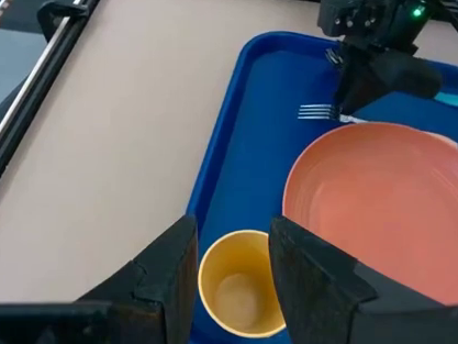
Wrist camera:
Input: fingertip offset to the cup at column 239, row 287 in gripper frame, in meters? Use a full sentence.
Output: In the end effector's own frame, reaching the cup at column 239, row 287 takes a move of 0.029m to the right, 0.190m down and 0.213m forward.
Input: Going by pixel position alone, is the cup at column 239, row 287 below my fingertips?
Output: Yes.
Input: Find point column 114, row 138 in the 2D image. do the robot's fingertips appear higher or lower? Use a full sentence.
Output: In the 2D image, the robot's fingertips appear lower than point column 114, row 138.
